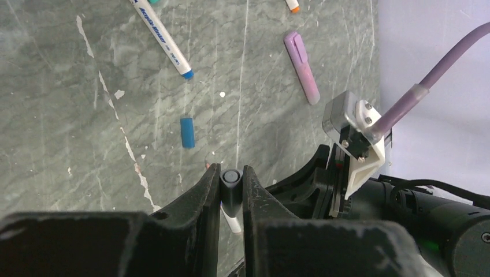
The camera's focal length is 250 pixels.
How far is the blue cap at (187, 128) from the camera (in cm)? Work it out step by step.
Real span ≈ 3.1 cm
Endpoints: (186, 117), (189, 148)
Apparent span = √((189 − 186)² + (148 − 117)²) = 31 px
Distance = focal length × real span / apparent span = 250 × 3.1 / 31 = 25.0 cm
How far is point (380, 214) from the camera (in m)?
0.223
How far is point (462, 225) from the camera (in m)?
0.159
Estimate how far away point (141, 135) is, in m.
0.232
